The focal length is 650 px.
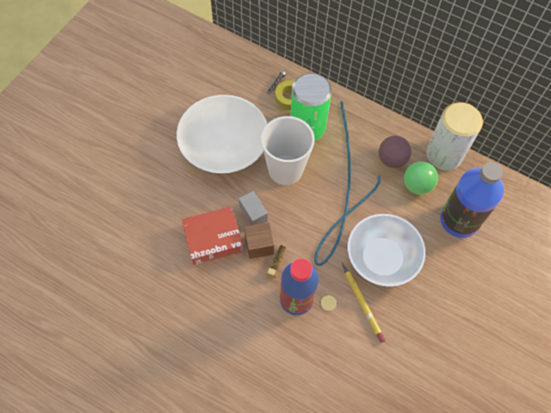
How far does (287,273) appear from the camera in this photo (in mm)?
940

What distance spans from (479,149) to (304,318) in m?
0.896

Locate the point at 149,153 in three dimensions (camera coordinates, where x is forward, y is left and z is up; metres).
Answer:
(1.157, 0.225, 0.095)

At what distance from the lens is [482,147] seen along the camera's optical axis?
1.692 m

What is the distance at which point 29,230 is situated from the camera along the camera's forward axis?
1.088m

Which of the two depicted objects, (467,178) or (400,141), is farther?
(400,141)

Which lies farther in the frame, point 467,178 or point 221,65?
point 221,65

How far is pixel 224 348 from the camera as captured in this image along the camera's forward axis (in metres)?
1.008

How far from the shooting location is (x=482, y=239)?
1.097 m

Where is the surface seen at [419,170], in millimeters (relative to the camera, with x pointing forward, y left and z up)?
(1089, -243, 60)

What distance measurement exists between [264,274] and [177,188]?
0.218 metres

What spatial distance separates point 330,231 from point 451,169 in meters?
0.252

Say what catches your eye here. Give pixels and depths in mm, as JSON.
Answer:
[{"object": "pen", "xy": [363, 305], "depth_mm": 1033}, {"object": "ball", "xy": [421, 178], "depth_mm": 1086}, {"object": "coin", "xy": [328, 303], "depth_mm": 1041}, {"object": "can", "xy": [454, 136], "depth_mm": 1053}]

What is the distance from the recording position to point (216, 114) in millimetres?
1182

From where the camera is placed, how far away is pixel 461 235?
3.568ft

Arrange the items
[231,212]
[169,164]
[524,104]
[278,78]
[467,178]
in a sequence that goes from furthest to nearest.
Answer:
1. [524,104]
2. [278,78]
3. [169,164]
4. [231,212]
5. [467,178]

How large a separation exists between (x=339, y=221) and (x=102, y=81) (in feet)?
1.719

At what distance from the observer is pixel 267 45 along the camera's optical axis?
6.026ft
